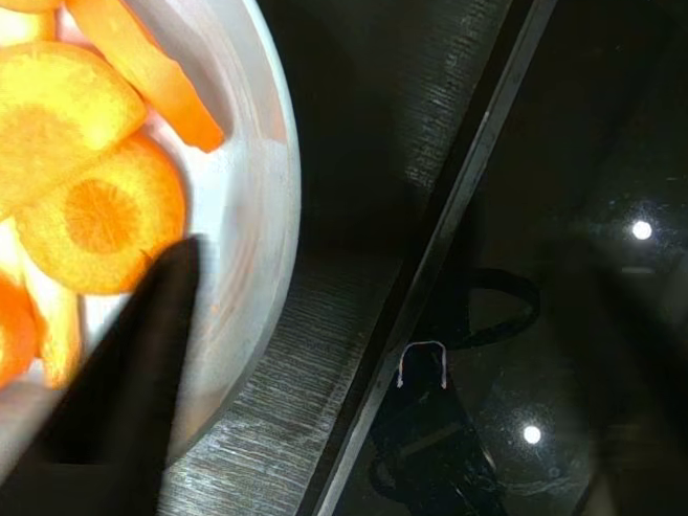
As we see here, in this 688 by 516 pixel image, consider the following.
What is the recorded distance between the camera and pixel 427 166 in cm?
15.7

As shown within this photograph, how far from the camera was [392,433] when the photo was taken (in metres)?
0.172

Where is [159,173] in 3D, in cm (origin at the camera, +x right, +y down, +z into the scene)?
(-4.2, -1.9, 15.4)

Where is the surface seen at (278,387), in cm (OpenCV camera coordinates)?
(-1.6, 3.2, 16.4)

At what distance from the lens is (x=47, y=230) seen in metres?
0.148

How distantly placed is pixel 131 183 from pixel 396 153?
0.061 metres

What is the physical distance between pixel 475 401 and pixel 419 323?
2.7cm

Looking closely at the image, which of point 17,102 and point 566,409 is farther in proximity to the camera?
point 566,409

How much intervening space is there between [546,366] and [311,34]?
0.328ft

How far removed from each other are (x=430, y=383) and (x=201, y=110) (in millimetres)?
87

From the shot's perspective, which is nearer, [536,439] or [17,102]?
[17,102]

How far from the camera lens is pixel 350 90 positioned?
0.506 ft

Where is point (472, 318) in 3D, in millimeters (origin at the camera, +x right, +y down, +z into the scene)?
(32, 15, 169)

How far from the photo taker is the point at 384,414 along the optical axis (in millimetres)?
171

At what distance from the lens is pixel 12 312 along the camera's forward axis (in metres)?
0.145

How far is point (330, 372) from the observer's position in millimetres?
164

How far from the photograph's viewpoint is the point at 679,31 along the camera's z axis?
16.0 centimetres

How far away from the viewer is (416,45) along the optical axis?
0.500 ft

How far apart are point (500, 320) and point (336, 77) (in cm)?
7.2

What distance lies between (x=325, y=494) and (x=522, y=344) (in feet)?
0.205
